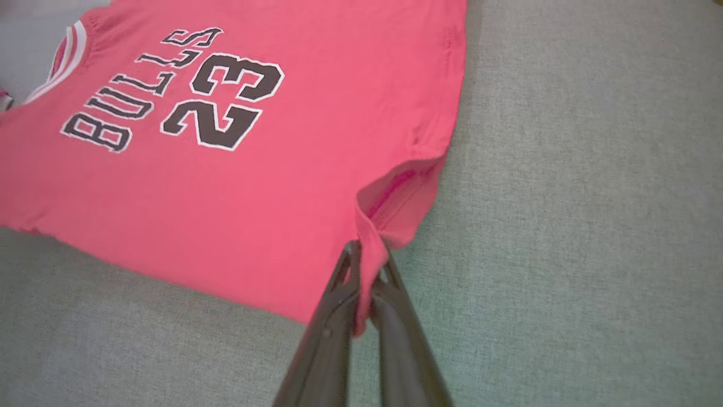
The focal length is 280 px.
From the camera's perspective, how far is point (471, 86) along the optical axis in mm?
206

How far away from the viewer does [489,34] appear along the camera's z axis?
0.223 meters

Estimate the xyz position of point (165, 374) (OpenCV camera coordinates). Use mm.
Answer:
(-132, 100, 183)

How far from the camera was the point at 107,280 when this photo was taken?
20.1 cm

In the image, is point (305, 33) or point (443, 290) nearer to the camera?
point (443, 290)

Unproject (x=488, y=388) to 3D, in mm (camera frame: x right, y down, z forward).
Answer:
(71, 92, 156)

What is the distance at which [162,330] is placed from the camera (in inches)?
7.39

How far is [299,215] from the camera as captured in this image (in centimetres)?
17.7

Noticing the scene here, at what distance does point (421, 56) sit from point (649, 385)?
255 mm

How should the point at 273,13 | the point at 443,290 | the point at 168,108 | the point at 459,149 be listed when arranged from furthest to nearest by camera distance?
the point at 273,13
the point at 168,108
the point at 459,149
the point at 443,290

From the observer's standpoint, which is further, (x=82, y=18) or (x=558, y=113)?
(x=82, y=18)

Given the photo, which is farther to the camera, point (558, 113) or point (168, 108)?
point (168, 108)

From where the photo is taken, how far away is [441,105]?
7.55 inches

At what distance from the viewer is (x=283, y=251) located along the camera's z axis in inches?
6.69

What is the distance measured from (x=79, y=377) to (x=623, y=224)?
38.7cm

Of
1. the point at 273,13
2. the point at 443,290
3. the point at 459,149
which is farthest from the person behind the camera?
the point at 273,13

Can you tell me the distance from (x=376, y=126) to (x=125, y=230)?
0.604 feet

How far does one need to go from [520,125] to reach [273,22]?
0.752 ft

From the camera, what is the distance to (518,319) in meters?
0.160

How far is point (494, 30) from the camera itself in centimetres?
22.4

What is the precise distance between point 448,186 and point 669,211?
0.139 metres

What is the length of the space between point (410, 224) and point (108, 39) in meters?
0.350

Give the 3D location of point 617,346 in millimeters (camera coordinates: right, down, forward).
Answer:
(144, 68, 151)
